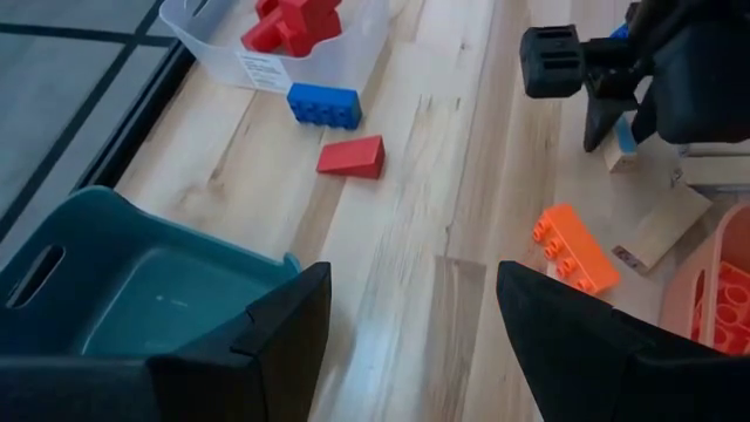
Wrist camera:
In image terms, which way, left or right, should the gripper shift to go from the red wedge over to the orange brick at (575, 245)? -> Right.
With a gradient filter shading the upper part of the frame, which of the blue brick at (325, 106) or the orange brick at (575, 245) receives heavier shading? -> The blue brick.
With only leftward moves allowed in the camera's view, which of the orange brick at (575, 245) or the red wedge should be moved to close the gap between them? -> The orange brick.
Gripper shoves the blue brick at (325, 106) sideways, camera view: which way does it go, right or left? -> Left.
